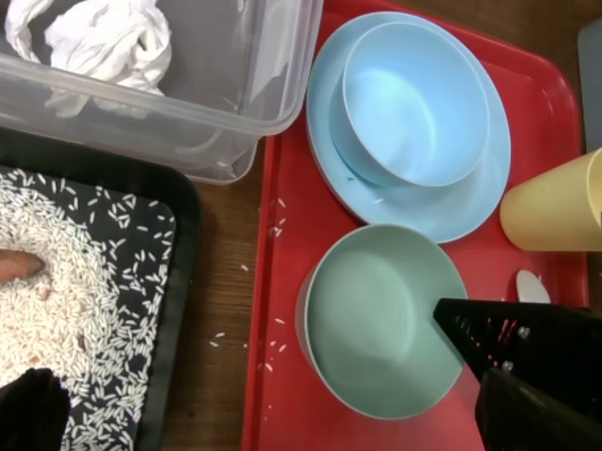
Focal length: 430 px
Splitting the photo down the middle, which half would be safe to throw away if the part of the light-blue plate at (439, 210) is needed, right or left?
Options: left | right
left
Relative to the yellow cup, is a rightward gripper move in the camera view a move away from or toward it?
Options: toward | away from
toward
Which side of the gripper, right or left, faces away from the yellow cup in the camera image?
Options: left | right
left
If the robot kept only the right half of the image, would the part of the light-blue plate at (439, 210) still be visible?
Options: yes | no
yes
